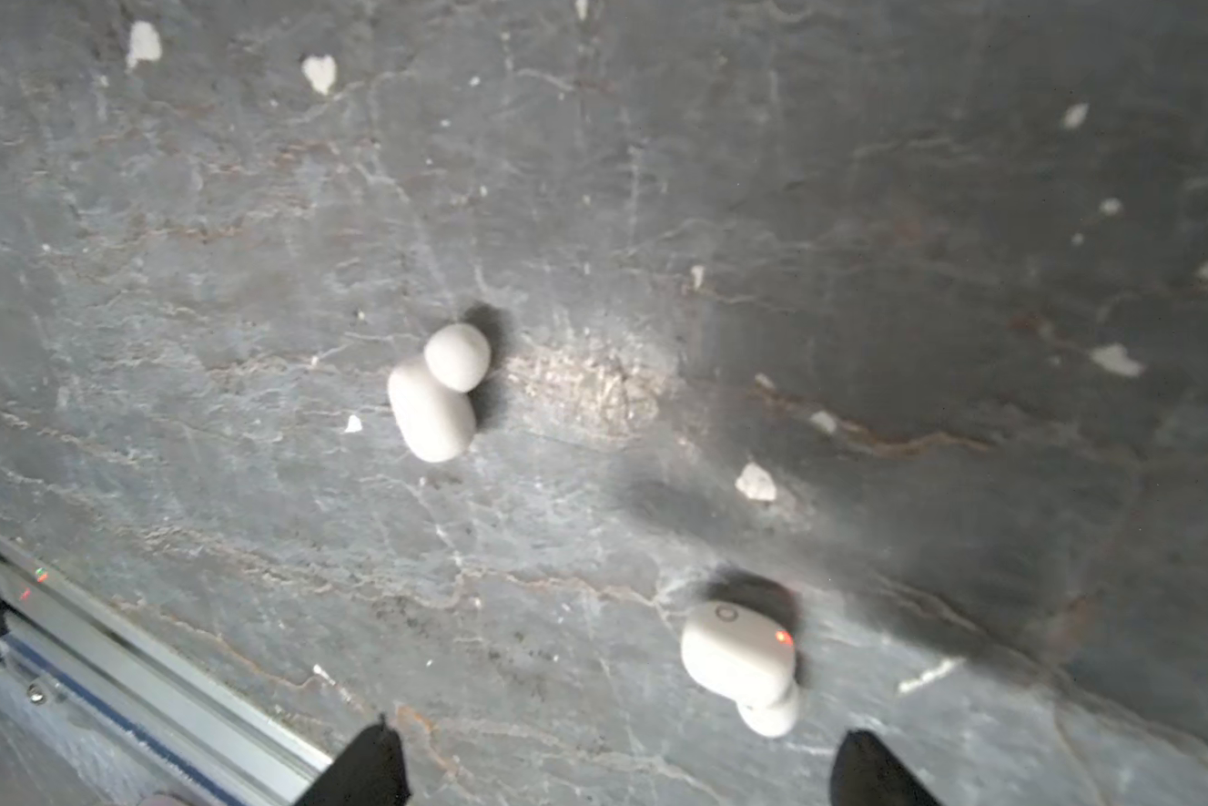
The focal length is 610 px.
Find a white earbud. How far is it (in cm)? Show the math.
Pixel: (740, 655)
Endpoints: (720, 694), (779, 625)
Size in the image = sqrt((779 - 720)^2 + (694 - 625)^2) = 91 px
True size: about 1.6 cm
Depth = focal length * true size / size in the image = 610 * 1.6 / 91 = 10.7 cm
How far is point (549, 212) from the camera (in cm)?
11.2
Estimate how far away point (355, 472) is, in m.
0.156
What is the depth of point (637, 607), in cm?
13.4
